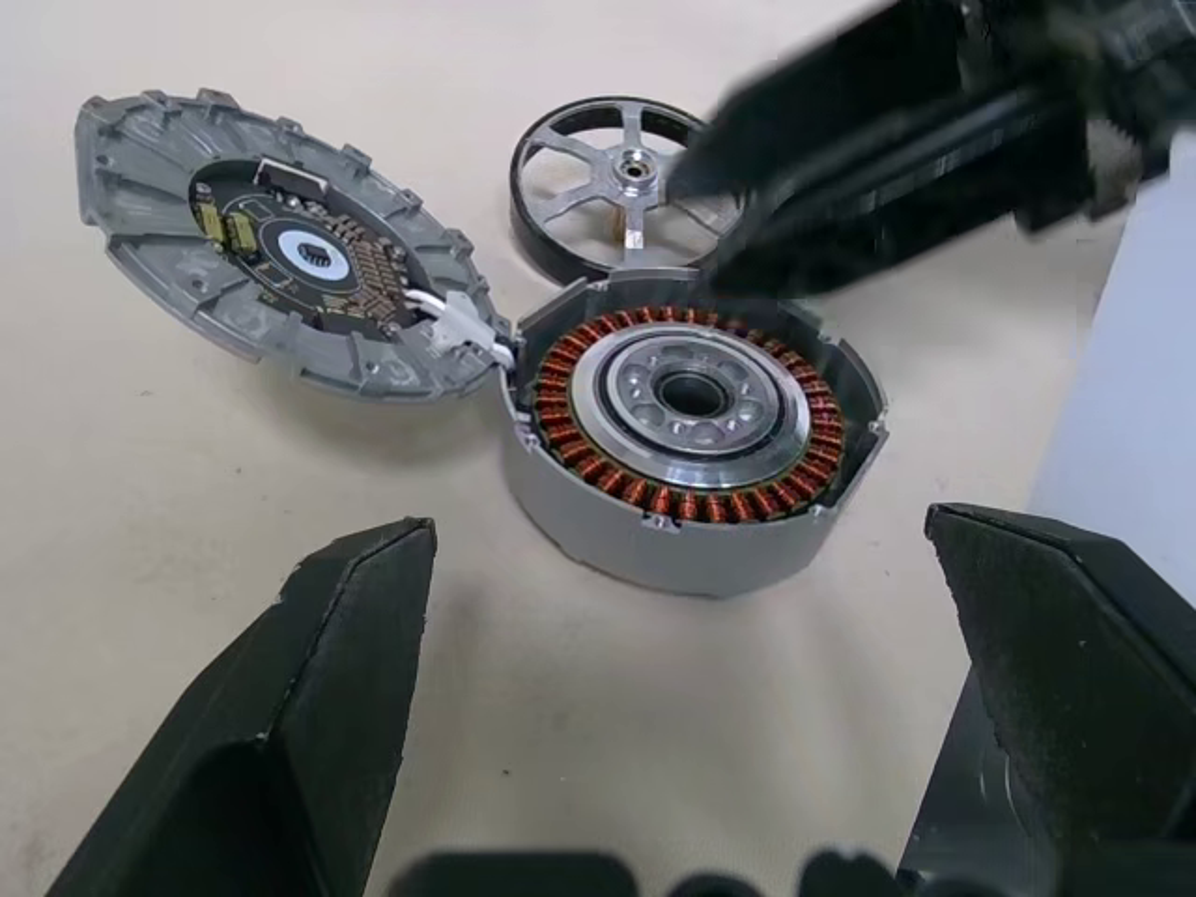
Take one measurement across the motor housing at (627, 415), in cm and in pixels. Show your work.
Real span ≈ 7.3 cm
Endpoints: (503, 373), (853, 492)
Span in the image = √((853 - 503)² + (492 - 373)²) = 370 px
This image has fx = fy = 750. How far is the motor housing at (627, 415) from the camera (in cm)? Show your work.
Depth = focal length · real span / span in the image = 750 · 7.3 / 370 = 14.8 cm
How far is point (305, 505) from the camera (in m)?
0.148
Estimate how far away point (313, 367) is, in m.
0.110
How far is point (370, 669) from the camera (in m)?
0.078
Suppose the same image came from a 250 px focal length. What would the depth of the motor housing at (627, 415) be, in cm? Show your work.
Depth = focal length · real span / span in the image = 250 · 7.3 / 370 = 4.9 cm
